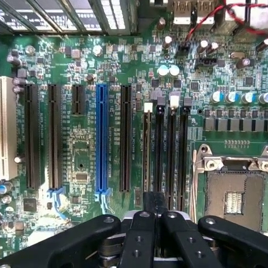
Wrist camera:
**Question:** Let me know the depth of the glossy green motherboard located at <80, 140>. Use meters. Roughly is fine. Number only.
**Answer:** 0.19

**Question:** Camera-to-point <235, 17> range (meters)? Roughly is fine. Number only.
**Answer:** 0.15

**Question:** Compute the depth of point <34, 92> in camera coordinates. Use meters. Roughly is fine. Number only.
**Answer:** 0.18

**Question:** Tell me how far it is between the glossy green motherboard located at <80, 140> and point <147, 98>. Use meters. Roughly is fine. Number only.
**Answer:** 0.07

**Question:** So how far away from us is point <91, 161> in this picture (meters)? Roughly is fine. Number only.
**Answer:** 0.19

**Question:** Judge whether point <84, 43> lies more than 0.26 m away from the camera. Return a boolean.
**Answer:** false

**Question:** I need to know which of point <240, 205> and point <42, 254> is farther from the camera.
**Answer:** point <240, 205>

